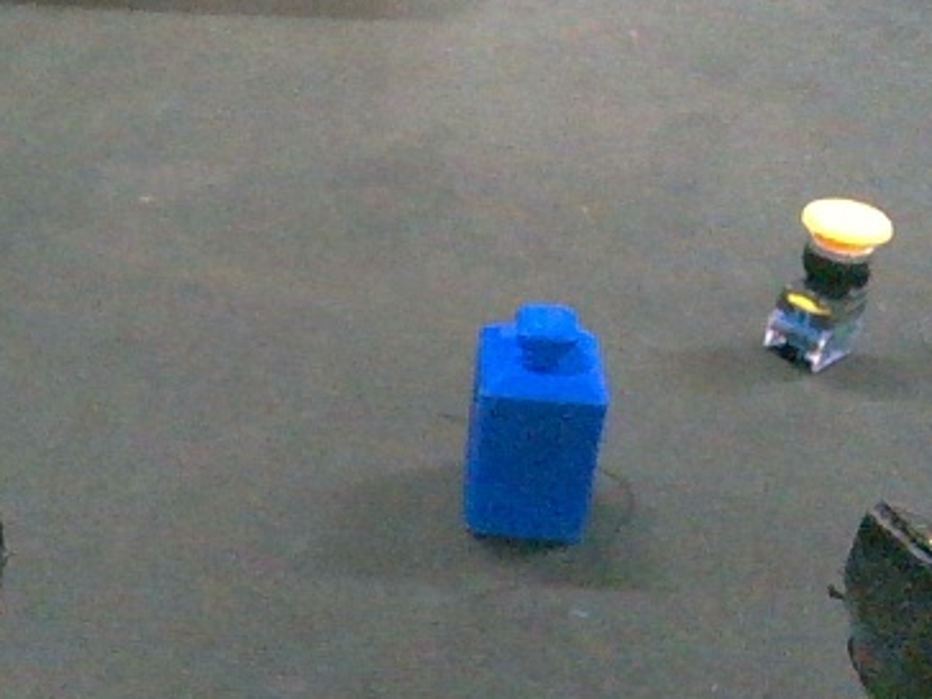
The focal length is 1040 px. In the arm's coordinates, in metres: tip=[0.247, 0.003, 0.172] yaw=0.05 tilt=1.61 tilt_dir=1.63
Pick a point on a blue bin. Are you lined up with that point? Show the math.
Blue bin: pixel (544, 382)
Where the gripper would land if lowered vertically: below the image
Error right in the image ~ 0.068 m
Error up in the image ~ 0.245 m
Image right, in the arm's axes = (cos(yaw), sin(yaw)) = (cos(0.05), sin(0.05)) = (0.999, 0.050)
Image up, in the arm's axes = (-sin(yaw), cos(yaw)) = (-0.050, 0.999)
Move = error right * image right + error up * image up = 0.068 * (0.999, 0.050) + 0.245 * (-0.050, 0.999) = (0.056, 0.248) m
New position = tip + move = (0.247, 0.003) + (0.056, 0.248) = (0.303, 0.251) m
Distance to move = sqrt(0.056**2 + 0.248**2) = 0.254 m
Lined up (within 0.02 m)? 0.254 >= 0.02, so no
